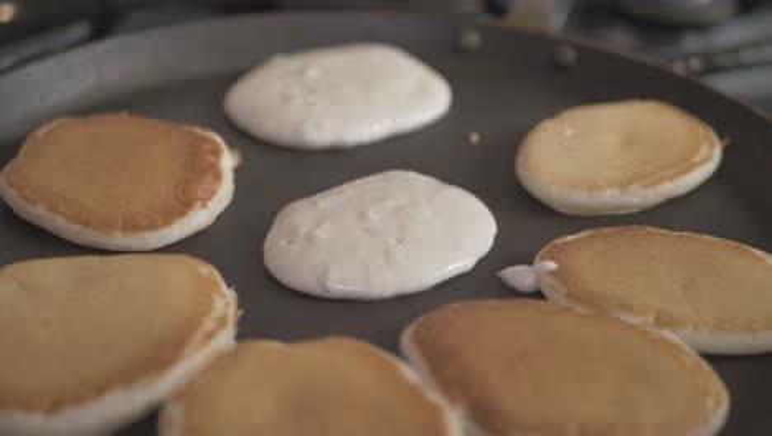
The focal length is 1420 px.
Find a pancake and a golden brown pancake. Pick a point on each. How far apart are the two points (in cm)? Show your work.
Pancake: at (378, 236), depth ≈ 45.2 cm
Golden brown pancake: at (616, 157), depth ≈ 48.4 cm
Difference across the image ≈ 8.5 cm
Depth difference = 48.4 - 45.2 = 3.2 cm
Distance = √(difference across the image² + depth difference²) = √(8.5² + 3.2²) = 9.1 cm
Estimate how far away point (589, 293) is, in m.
0.431
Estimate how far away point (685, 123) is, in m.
0.500
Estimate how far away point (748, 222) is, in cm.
46.9
